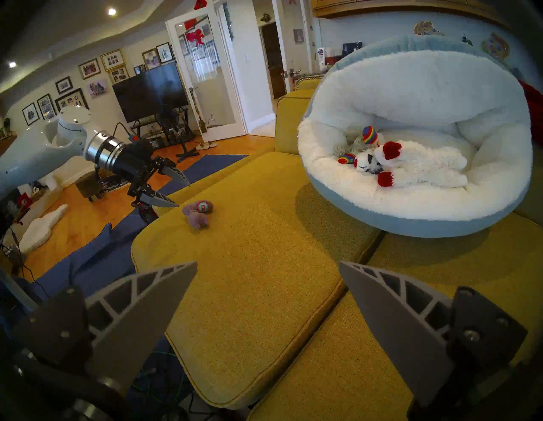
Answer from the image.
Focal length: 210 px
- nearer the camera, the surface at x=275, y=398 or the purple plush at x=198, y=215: the surface at x=275, y=398
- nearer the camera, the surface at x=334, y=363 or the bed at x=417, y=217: the surface at x=334, y=363
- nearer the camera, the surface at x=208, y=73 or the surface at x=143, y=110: the surface at x=208, y=73
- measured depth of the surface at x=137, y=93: 363 cm
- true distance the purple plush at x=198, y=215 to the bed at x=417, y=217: 48 cm
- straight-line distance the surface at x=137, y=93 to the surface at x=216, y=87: 176 cm
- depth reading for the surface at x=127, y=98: 369 cm
